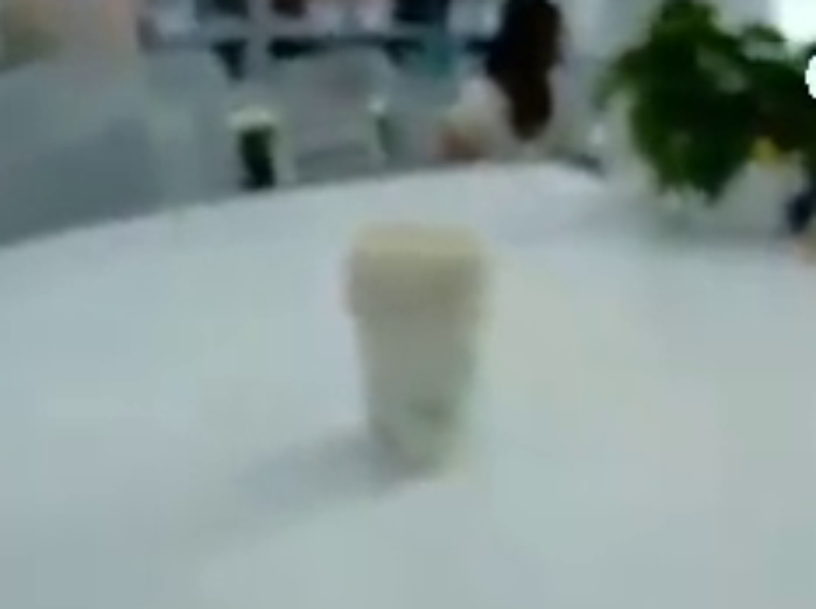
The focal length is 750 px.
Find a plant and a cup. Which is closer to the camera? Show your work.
Plant: pixel (719, 96), depth ≈ 76.6 cm
Cup: pixel (415, 278), depth ≈ 33.4 cm
Comparison: 33.4 < 76.6
Closer to the camera: cup
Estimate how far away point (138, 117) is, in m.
1.009
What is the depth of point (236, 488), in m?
0.367
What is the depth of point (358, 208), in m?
1.032
